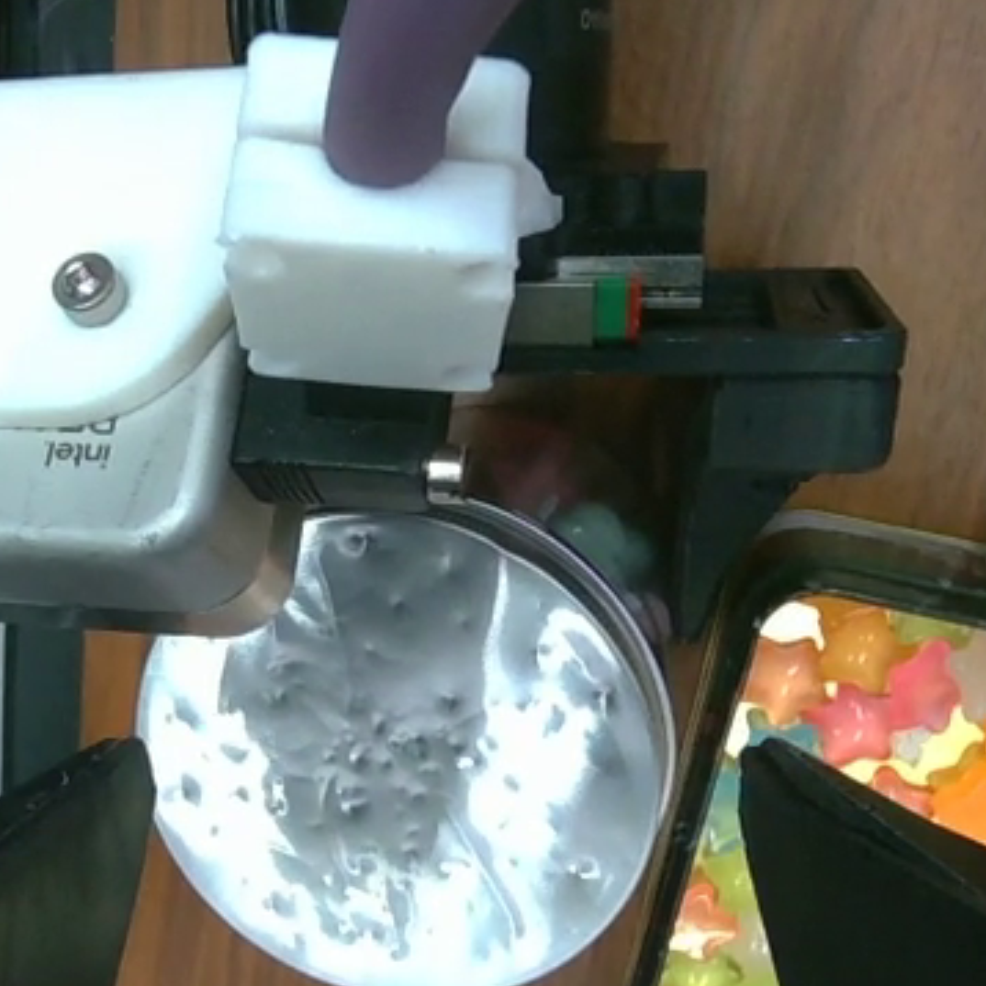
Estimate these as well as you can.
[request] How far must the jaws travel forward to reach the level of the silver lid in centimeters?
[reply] 0.9 cm.
